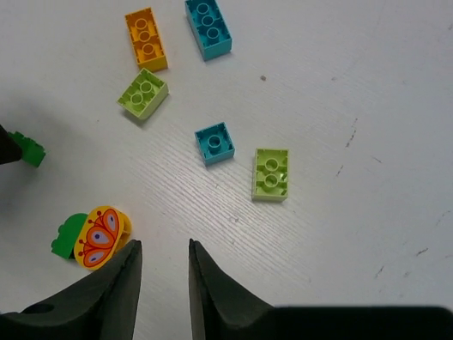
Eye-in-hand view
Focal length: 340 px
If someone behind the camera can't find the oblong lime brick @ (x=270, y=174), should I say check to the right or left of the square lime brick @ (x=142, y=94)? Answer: Right
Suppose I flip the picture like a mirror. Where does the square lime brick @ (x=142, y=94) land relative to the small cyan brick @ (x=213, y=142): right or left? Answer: Right
